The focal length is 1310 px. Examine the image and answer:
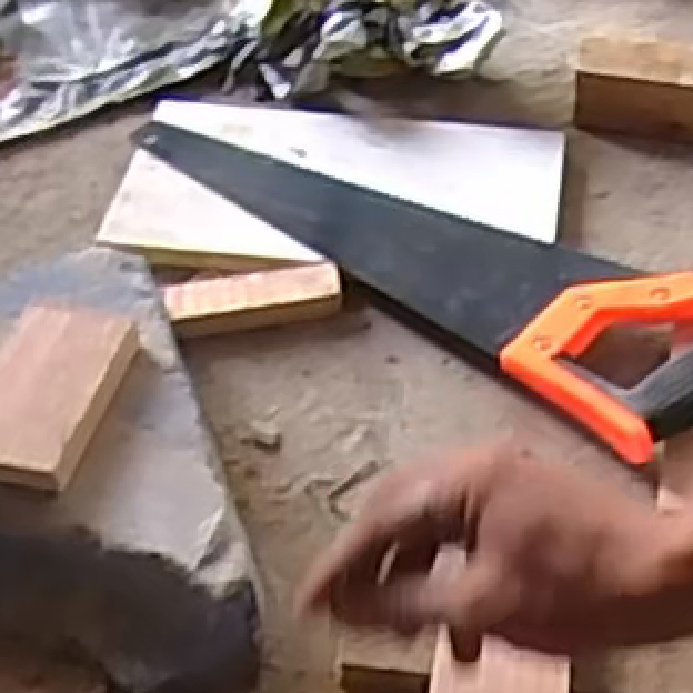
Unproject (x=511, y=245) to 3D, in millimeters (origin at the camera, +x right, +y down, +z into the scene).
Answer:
(97, -59, 762)

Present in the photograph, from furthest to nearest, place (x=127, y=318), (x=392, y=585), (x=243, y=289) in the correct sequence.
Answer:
(x=243, y=289)
(x=127, y=318)
(x=392, y=585)

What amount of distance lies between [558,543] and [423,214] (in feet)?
1.261

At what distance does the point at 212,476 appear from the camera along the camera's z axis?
1.993ft

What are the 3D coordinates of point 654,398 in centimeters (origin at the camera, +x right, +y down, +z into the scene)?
(15.8, 2.7, 66.5)

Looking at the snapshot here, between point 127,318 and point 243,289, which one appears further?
point 243,289

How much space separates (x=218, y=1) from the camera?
95.1 cm

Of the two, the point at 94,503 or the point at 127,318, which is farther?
the point at 127,318

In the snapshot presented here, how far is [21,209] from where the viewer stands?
83.9 cm

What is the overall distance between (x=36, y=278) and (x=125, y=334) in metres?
0.070

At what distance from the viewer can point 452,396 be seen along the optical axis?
0.726 meters

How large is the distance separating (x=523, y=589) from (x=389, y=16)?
0.510 metres

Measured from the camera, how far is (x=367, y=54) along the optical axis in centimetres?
88.3

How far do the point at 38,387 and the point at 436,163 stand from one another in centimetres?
30.7

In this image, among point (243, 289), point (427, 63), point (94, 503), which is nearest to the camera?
point (94, 503)

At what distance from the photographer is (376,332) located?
753 millimetres

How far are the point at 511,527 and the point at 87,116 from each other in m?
0.544

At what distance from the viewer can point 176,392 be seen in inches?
25.45

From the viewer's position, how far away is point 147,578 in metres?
0.591

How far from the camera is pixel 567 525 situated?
1.436 feet

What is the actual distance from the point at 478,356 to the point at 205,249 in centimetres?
17.8

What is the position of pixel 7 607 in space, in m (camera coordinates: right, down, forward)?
(-0.156, 0.121, 0.639)
